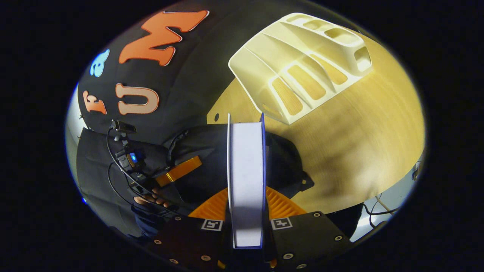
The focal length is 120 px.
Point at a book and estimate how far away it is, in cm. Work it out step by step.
Position in the image: (246, 178)
Edge pixels: (227, 181), (266, 181)
Size in the image = 266 - 227 = 39 px
Actual size: about 3.6 cm
Distance = focal length * actual size / size in the image = 120 * 3.6 / 39 = 11.1 cm
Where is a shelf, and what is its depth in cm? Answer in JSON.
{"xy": [302, 64], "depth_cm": 29.4}
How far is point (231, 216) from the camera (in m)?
0.081
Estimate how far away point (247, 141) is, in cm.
11.4
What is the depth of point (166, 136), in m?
0.863
